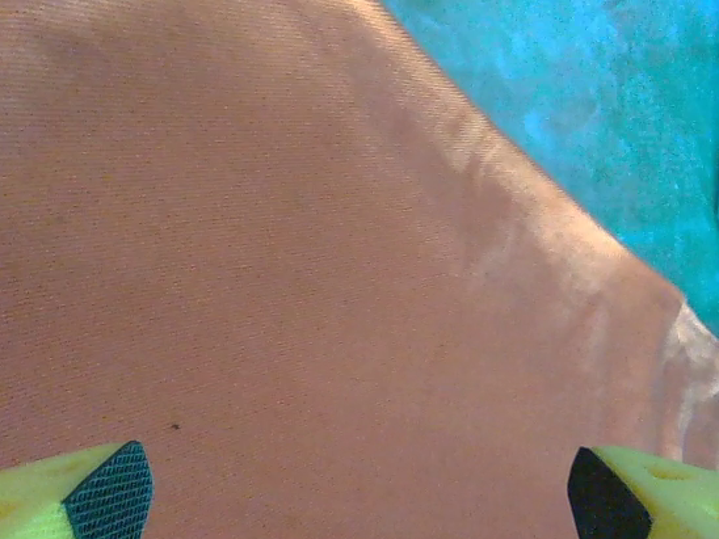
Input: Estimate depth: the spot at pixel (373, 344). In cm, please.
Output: 21.8cm
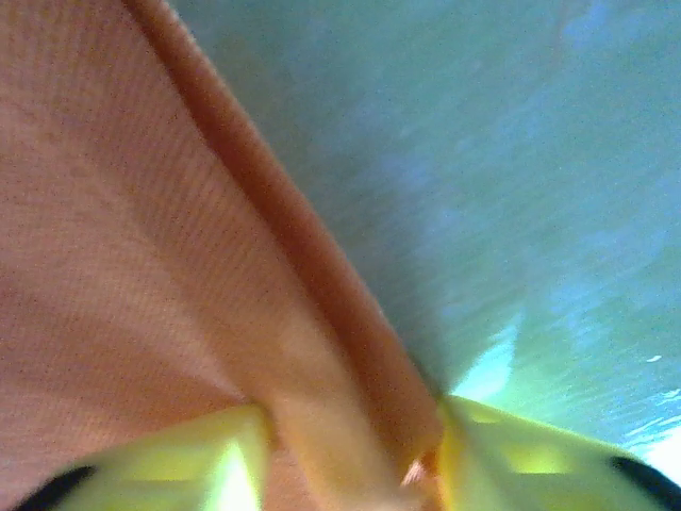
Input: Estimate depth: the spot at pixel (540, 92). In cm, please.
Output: 6.1cm
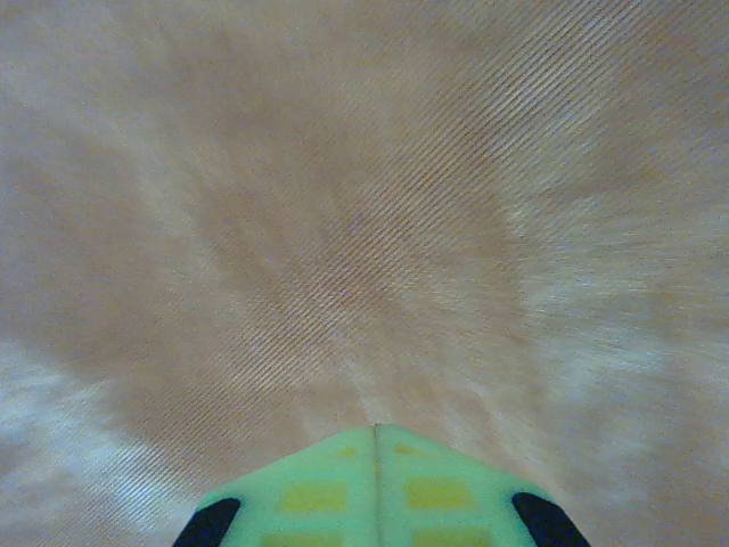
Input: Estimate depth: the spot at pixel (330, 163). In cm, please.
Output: 10.6cm
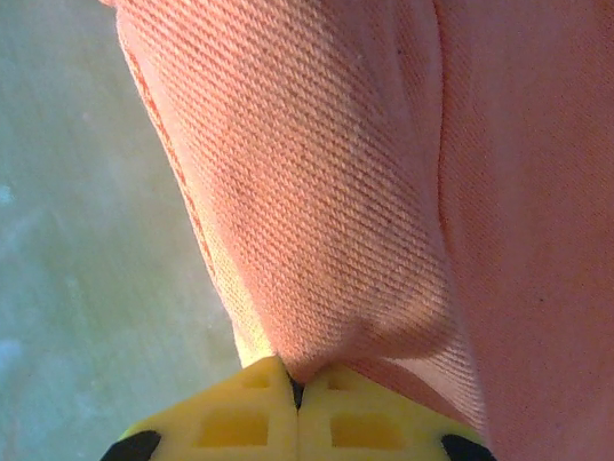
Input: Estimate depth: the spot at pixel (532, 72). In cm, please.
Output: 14.8cm
